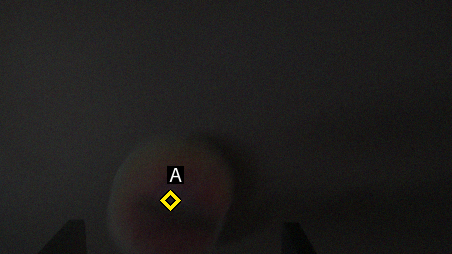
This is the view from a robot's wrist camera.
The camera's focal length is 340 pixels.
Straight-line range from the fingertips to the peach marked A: 5 cm.
